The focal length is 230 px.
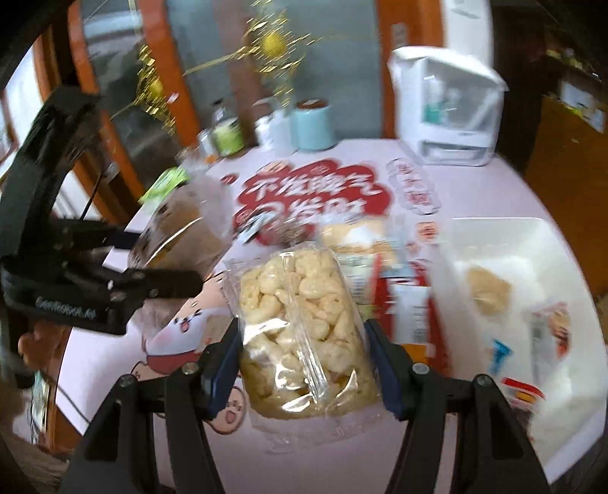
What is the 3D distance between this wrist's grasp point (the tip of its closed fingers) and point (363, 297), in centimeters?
17.4

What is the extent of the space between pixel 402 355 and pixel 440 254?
19.7 centimetres

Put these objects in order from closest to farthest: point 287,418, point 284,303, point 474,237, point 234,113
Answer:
1. point 287,418
2. point 284,303
3. point 474,237
4. point 234,113

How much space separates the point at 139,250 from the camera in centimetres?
16.1

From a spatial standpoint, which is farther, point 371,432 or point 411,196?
point 411,196

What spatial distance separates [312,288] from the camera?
0.394ft

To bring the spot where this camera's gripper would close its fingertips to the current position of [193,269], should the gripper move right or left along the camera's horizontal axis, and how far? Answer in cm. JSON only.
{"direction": "left", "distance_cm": 8.5}

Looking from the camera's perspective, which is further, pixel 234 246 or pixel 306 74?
pixel 306 74

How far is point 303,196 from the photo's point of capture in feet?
1.511

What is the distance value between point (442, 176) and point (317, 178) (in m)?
0.302

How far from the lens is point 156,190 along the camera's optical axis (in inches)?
19.78

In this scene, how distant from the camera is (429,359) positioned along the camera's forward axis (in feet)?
0.763

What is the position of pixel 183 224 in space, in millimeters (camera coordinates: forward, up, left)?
(151, 27, 88)

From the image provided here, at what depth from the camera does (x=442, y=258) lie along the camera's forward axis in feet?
0.765

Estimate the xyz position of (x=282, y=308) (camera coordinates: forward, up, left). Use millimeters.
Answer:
(116, -24, 11)

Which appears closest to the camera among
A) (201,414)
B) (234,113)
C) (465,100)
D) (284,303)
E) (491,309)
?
(201,414)

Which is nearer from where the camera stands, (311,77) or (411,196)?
(411,196)

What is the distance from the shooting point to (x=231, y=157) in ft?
2.100

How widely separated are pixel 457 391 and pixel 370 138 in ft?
2.499

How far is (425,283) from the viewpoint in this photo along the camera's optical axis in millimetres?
297

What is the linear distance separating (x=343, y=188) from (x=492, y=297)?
1.142 ft

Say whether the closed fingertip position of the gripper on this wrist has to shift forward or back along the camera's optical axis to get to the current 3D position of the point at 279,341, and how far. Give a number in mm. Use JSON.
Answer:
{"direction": "back", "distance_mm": 23}

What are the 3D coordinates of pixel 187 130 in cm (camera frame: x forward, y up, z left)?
(63.4, 45.4, 40.5)

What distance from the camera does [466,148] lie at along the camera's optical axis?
431 mm

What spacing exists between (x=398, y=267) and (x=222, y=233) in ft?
0.764

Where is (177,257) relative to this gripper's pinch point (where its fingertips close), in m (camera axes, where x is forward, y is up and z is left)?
(0.021, 0.040, 0.093)

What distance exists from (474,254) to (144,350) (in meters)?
0.537
